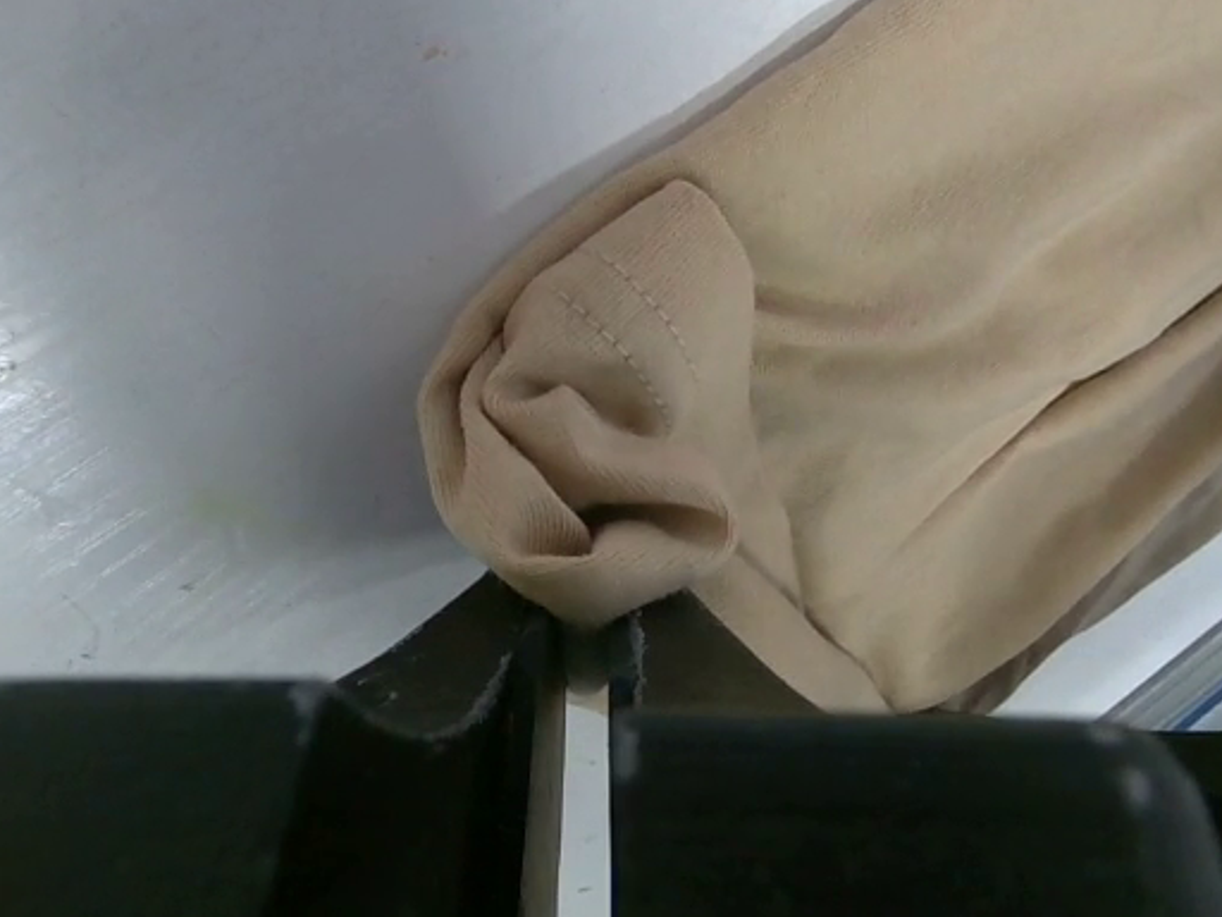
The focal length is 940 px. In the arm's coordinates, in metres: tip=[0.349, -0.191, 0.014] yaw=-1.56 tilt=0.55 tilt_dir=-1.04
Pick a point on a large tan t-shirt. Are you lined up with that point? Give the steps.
Large tan t-shirt: pixel (1027, 275)
Spot straight below the gripper: (582, 499)
Gap right in the picture ~ 0.079 m
Gap up in the picture ~ 0.028 m
Picture right, in the arm's axes = (cos(yaw), sin(yaw)) = (cos(-1.56), sin(-1.56)) = (0.011, -1.000)
Picture up, in the arm's axes = (-sin(yaw), cos(yaw)) = (1.000, 0.011)
Move = gap right * picture right + gap up * picture up = 0.079 * (0.011, -1.000) + 0.028 * (1.000, 0.011) = (0.029, -0.079) m
New position = tip + move = (0.349, -0.191) + (0.029, -0.079) = (0.378, -0.270) m
Length of the move = sqrt(0.029**2 + (-0.079)**2) = 0.084 m
Lined up (within 0.02 m)? 0.084 >= 0.02, so no
